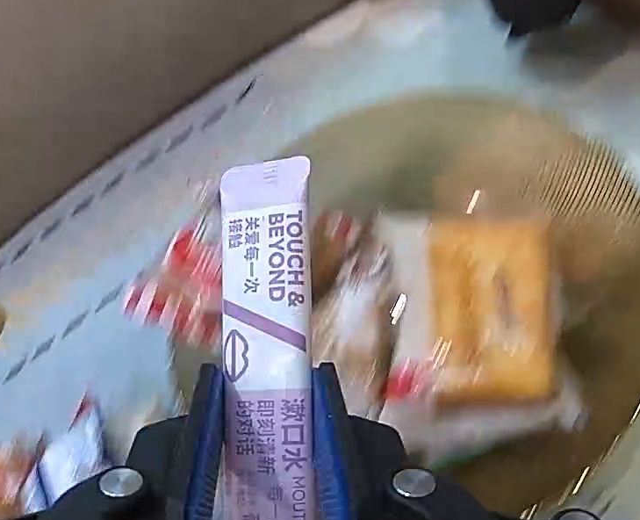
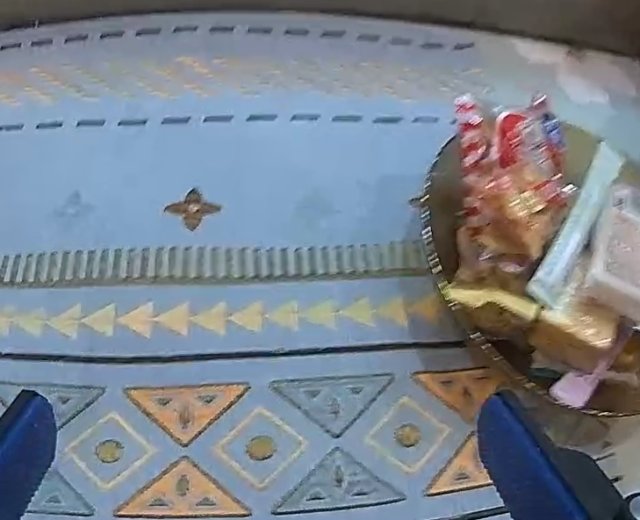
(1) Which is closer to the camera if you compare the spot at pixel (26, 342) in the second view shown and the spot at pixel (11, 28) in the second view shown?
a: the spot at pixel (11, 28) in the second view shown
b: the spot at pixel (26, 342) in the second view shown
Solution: b
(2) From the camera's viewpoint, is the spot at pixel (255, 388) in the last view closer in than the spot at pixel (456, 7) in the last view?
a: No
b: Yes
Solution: b
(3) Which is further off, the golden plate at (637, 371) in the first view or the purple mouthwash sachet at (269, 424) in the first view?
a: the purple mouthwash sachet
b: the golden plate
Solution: b
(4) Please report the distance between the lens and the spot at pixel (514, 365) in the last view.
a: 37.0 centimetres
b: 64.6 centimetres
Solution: a
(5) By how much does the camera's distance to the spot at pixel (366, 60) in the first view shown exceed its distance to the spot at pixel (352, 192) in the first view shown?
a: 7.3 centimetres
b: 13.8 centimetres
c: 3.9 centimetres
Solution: b
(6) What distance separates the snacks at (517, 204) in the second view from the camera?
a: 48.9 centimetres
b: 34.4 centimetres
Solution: b
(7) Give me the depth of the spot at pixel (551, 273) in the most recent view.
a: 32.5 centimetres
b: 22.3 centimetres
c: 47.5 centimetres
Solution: a
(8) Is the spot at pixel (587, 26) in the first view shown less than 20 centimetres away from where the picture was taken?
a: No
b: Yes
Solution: a
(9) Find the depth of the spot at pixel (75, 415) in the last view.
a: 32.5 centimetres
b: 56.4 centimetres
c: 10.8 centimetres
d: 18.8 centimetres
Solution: a
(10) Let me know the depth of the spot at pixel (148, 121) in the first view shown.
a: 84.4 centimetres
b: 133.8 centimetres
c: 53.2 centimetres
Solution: c
